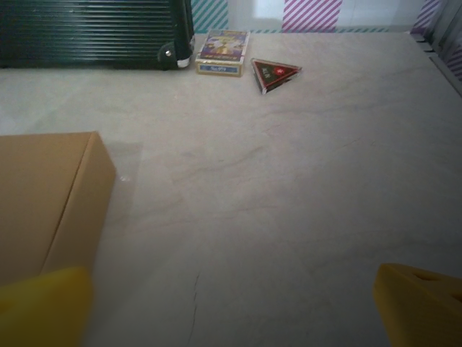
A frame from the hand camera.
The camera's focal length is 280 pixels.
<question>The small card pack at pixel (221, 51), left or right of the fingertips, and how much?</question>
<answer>1 cm left</answer>
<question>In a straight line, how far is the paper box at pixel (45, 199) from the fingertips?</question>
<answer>16 cm</answer>
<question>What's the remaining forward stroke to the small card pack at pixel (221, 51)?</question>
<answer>33 cm</answer>
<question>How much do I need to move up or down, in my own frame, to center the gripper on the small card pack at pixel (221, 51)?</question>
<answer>5 cm up</answer>
